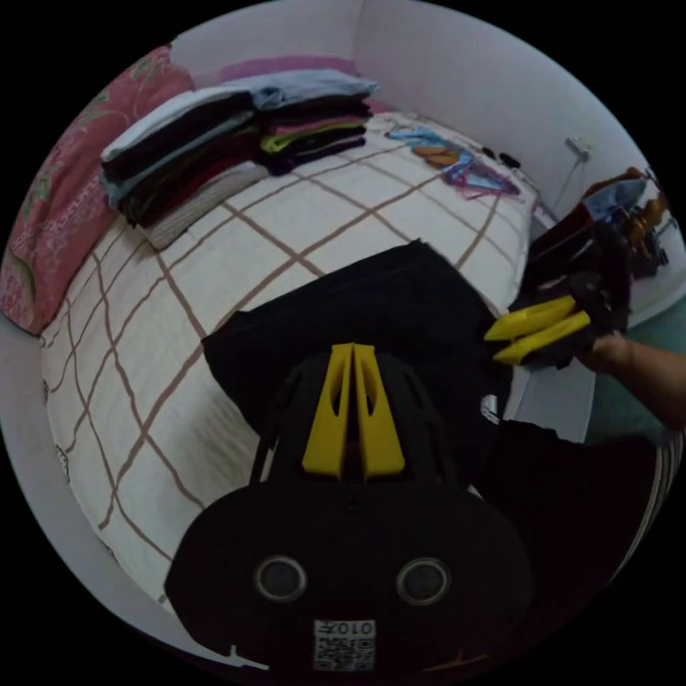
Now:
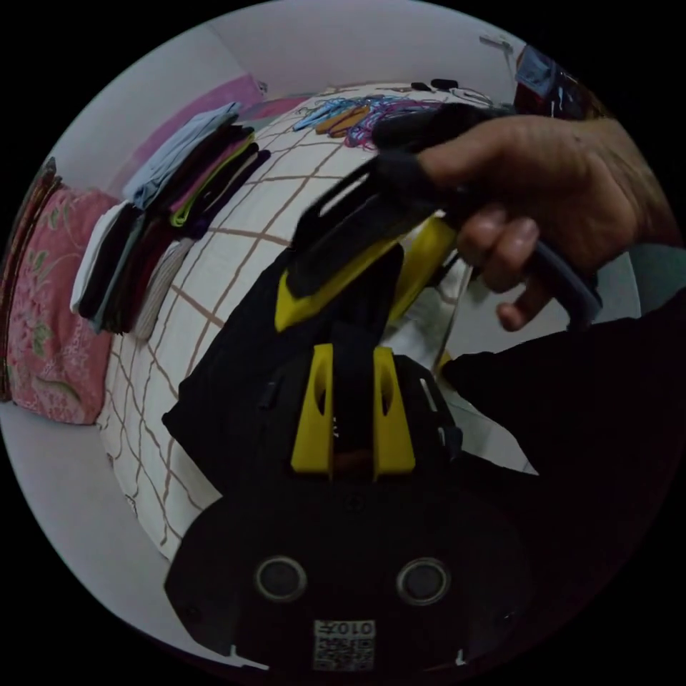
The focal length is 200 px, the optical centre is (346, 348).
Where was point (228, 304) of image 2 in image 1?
[327, 255]
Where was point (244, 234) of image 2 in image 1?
[347, 199]
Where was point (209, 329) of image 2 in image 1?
[293, 268]
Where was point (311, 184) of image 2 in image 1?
[417, 195]
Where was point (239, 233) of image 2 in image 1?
[340, 195]
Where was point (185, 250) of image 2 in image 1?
[256, 177]
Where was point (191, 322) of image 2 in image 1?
[257, 252]
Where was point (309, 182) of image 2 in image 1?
[414, 192]
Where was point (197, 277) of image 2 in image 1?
[274, 210]
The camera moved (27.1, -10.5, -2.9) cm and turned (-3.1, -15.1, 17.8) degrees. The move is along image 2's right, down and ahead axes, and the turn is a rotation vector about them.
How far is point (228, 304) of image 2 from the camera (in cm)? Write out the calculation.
Match in image 1: (327, 255)
Lens distortion: too large to triangulate
Depth by eye ~ 41.3 cm
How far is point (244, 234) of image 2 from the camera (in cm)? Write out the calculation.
Match in image 1: (347, 199)
Lens distortion: too large to triangulate
Depth by eye ~ 45.5 cm
